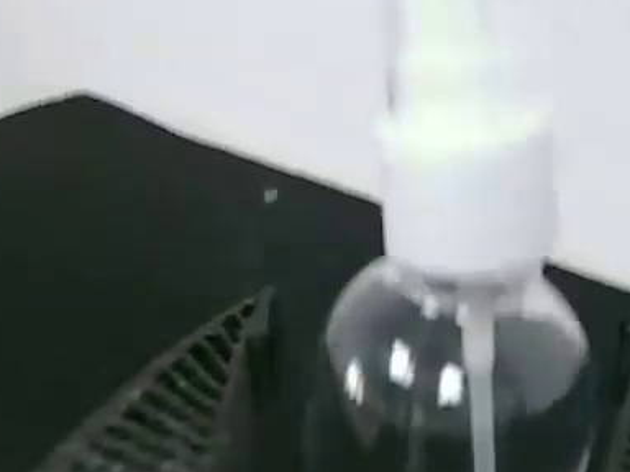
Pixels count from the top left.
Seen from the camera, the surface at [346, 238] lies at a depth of 30.1 cm.
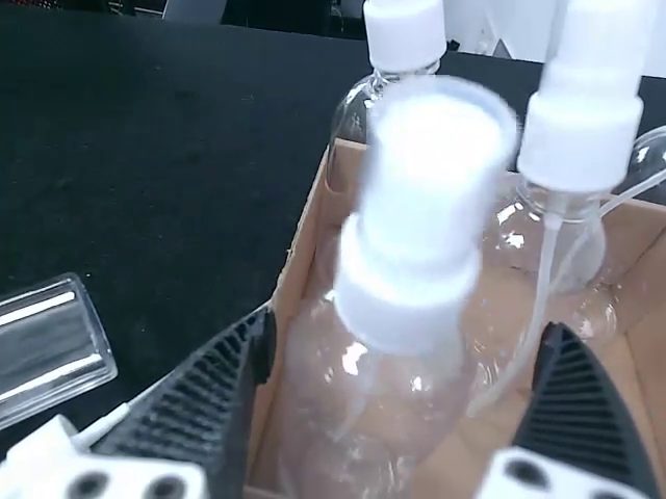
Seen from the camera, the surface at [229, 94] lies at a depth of 27.9 cm.
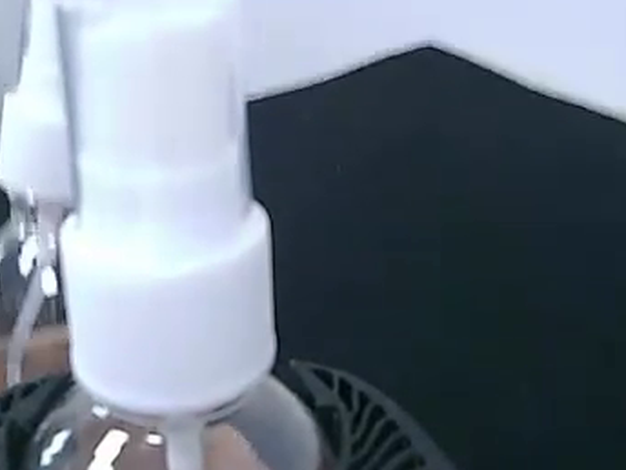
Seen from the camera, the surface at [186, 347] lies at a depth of 9.5 cm.
